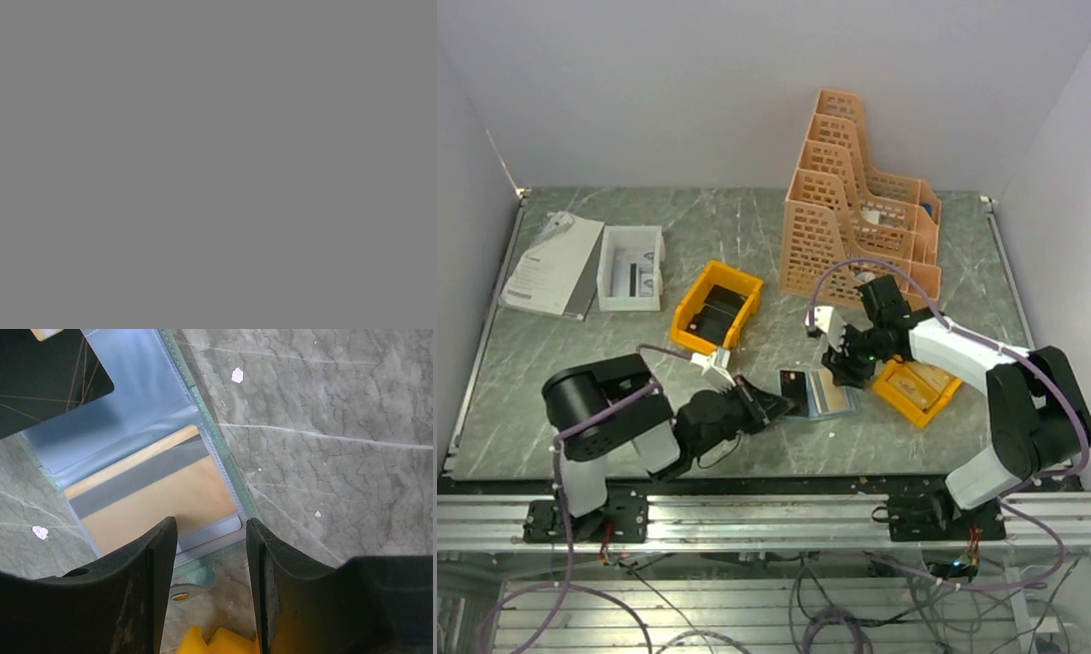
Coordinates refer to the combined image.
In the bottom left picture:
**Where's the dark card at (47,376) relative to the claw, left or right?**
left

**Please estimate how far the dark card at (47,376) lies ahead of the gripper tips along its pointing axis.**
1.1 centimetres

